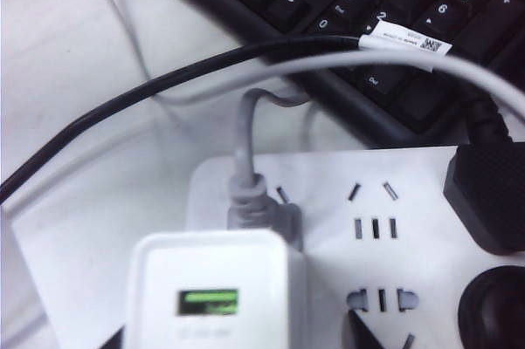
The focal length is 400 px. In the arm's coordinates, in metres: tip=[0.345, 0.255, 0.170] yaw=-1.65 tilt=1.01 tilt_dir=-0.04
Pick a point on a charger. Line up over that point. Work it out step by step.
Charger: at (214, 304)
Going straight down, the gripper lands at: (247, 317)
Gap right in the image ≈ -0.004 m
Gap up in the image ≈ 0.001 m
Image right, in the arm's axes = (cos(yaw), sin(yaw)) = (cos(-1.65), sin(-1.65)) = (-0.079, -0.997)
Image up, in the arm's axes = (-sin(yaw), cos(yaw)) = (0.997, -0.079)
Move = gap right × image right + gap up × image up = -0.004 × (-0.079, -0.997) + 0.001 × (0.997, -0.079) = (0.001, 0.004) m
Target = tip + move = (0.345, 0.255) + (0.001, 0.004) = (0.346, 0.259) m
Length of the move = √(0.001² + 0.004²) = 0.004 m
Lined up to begin with (within 0.02 m)? 0.004 < 0.02, so yes
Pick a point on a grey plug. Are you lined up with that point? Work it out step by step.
Grey plug: at (258, 204)
Going straight down, the gripper lands at: (247, 317)
Gap right in the image ≈ -0.001 m
Gap up in the image ≈ 0.032 m
Image right, in the arm's axes = (cos(yaw), sin(yaw)) = (cos(-1.65), sin(-1.65)) = (-0.079, -0.997)
Image up, in the arm's axes = (-sin(yaw), cos(yaw)) = (0.997, -0.079)
Move = gap right × image right + gap up × image up = -0.001 × (-0.079, -0.997) + 0.032 × (0.997, -0.079) = (0.032, -0.002) m
Target = tip + move = (0.345, 0.255) + (0.032, -0.002) = (0.377, 0.253) m
Length of the move = √(0.032² + (-0.002)²) = 0.032 m
Lined up (within 0.02 m)? 0.032 ≥ 0.02, so no
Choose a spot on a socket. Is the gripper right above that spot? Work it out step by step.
Socket: at (376, 190)
Going straight down, the gripper lands at: (247, 317)
Gap right in the image ≈ 0.041 m
Gap up in the image ≈ 0.050 m
Image right, in the arm's axes = (cos(yaw), sin(yaw)) = (cos(-1.65), sin(-1.65)) = (-0.079, -0.997)
Image up, in the arm's axes = (-sin(yaw), cos(yaw)) = (0.997, -0.079)
Move = gap right × image right + gap up × image up = 0.041 × (-0.079, -0.997) + 0.050 × (0.997, -0.079) = (0.047, -0.045) m
Target = tip + move = (0.345, 0.255) + (0.047, -0.045) = (0.392, 0.210) m
Length of the move = √(0.047² + (-0.045)²) = 0.065 m
Lined up (within 0.02 m)? 0.065 ≥ 0.02, so no
